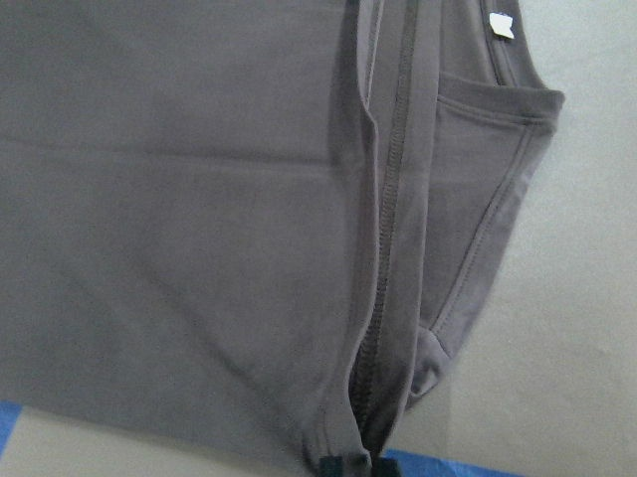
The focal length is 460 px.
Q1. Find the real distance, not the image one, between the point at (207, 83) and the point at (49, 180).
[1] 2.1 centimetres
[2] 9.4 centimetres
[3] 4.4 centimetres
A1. [2] 9.4 centimetres

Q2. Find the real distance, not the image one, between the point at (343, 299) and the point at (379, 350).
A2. 2.6 centimetres.

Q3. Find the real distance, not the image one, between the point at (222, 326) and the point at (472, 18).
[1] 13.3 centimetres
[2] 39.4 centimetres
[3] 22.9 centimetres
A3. [3] 22.9 centimetres

